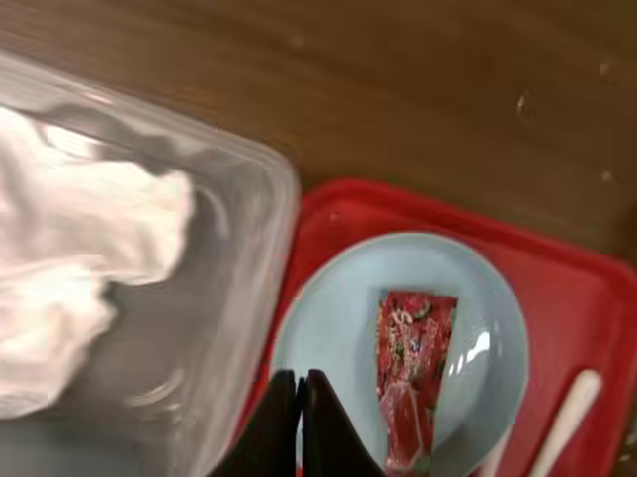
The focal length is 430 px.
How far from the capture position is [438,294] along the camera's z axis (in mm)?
310

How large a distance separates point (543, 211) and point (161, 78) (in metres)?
0.289

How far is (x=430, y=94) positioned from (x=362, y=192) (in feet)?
0.294

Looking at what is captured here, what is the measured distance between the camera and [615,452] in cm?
36.3

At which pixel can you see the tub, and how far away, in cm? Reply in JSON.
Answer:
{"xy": [256, 252], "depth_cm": 27.5}

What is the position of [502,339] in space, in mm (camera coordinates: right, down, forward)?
(133, 74, 316)

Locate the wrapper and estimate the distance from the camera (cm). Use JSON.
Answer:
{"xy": [410, 358], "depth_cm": 30.0}

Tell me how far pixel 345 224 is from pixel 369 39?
12.8 cm

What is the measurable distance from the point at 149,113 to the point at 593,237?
34.2cm

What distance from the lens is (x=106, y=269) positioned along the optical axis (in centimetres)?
23.4

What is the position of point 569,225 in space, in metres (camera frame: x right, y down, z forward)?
(0.195, -0.010, 0.340)

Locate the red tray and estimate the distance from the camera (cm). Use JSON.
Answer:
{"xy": [568, 286], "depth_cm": 34.0}

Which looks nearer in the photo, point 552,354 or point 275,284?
point 275,284

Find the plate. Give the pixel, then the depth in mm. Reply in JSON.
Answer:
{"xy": [335, 298], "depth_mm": 290}

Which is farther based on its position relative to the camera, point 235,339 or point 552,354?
point 552,354

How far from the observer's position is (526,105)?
0.325 meters

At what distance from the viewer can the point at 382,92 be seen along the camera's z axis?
299mm

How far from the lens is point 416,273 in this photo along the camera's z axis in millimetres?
306

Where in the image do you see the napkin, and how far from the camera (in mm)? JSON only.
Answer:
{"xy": [24, 252], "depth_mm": 218}

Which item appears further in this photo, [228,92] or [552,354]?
[552,354]

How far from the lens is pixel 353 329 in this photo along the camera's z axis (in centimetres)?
29.8

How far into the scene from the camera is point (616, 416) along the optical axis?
13.60 inches
